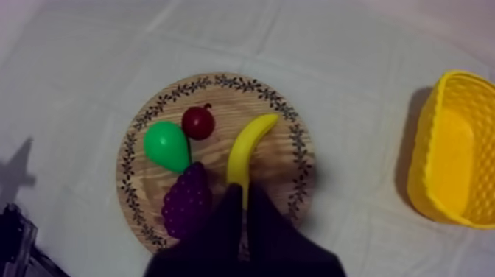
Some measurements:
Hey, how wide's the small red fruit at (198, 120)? 0.047 m
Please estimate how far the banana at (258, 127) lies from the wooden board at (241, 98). 0.068 m
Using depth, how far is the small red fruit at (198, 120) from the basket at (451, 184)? 0.415 m
